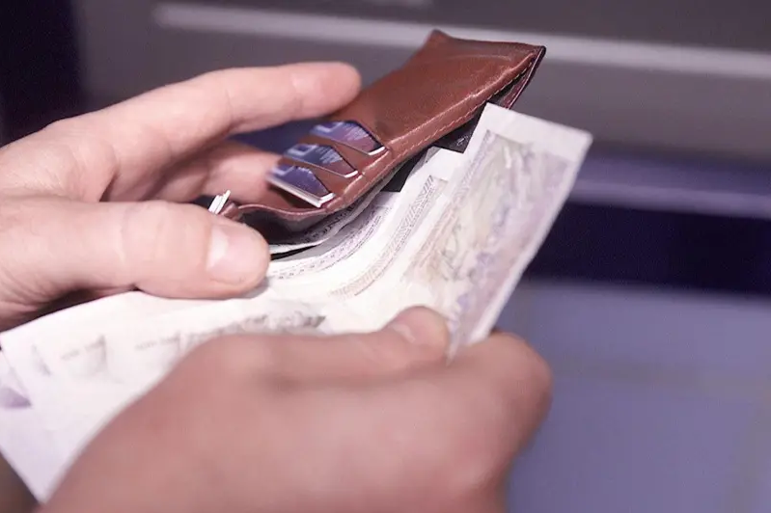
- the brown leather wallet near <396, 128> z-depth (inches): 11.6
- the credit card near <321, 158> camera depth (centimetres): 31.3
